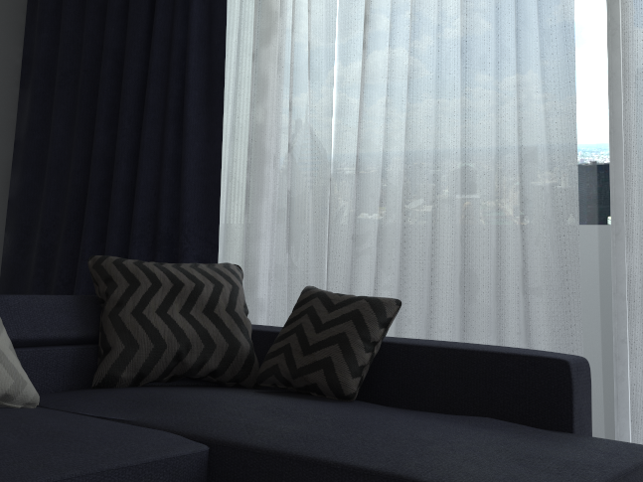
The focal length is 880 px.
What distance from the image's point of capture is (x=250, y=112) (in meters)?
4.13

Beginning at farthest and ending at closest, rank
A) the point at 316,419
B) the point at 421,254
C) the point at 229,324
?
the point at 421,254
the point at 229,324
the point at 316,419

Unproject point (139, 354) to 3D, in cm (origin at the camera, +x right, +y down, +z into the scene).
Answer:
(-60, 37, 296)

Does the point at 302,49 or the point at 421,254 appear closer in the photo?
the point at 421,254

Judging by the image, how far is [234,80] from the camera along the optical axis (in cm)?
430

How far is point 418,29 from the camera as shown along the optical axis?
3.65m

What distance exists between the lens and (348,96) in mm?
3876

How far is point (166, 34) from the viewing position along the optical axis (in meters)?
4.46

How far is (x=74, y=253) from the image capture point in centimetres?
476

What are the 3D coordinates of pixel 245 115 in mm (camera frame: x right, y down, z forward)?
(-369, -608, 4246)

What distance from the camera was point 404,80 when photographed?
12.3 ft

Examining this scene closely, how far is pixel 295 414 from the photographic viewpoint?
2456 millimetres

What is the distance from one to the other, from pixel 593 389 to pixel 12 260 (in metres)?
3.24

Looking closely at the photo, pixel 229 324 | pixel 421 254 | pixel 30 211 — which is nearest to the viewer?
pixel 229 324

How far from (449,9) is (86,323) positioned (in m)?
1.92

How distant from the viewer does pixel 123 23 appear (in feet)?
15.3

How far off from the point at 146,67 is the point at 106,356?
2068mm

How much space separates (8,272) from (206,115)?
161cm

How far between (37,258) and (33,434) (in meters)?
2.91

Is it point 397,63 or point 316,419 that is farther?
point 397,63

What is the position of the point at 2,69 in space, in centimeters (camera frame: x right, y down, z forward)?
(-186, -99, 501)

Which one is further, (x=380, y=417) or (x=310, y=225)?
(x=310, y=225)

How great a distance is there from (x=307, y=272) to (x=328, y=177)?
0.44 m
